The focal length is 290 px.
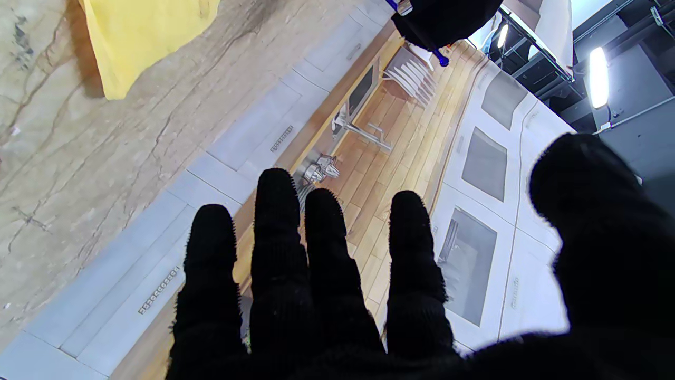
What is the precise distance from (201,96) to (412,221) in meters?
0.372

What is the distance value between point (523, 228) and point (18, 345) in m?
0.940

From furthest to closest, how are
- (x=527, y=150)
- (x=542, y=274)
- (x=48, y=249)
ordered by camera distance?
(x=527, y=150), (x=542, y=274), (x=48, y=249)

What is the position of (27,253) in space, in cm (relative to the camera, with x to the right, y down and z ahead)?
(-30.1, 6.2, 27.4)

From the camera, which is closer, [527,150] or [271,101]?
[271,101]

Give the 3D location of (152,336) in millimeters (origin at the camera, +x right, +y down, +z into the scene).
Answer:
(-273, 217, 421)

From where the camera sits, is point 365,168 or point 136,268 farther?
point 365,168

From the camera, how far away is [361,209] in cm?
58.3

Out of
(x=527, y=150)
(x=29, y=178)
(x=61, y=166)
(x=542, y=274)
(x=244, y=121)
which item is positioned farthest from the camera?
(x=527, y=150)

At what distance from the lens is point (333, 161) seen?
2.022 ft

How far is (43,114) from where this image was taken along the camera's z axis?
19.9 centimetres

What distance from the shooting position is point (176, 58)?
0.946ft

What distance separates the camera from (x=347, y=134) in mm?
654

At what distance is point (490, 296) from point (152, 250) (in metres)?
0.634

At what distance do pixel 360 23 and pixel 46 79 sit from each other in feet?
2.684

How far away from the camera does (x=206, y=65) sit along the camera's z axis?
346mm

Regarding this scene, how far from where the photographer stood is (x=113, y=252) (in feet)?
1.438

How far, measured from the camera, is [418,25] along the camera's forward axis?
317mm

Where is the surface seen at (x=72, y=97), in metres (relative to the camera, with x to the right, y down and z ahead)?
(-0.196, -0.068, 0.210)

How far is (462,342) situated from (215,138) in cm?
58.8

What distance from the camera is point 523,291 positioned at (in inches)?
24.37

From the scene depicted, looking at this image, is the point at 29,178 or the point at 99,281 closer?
the point at 29,178

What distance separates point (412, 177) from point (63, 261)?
605mm
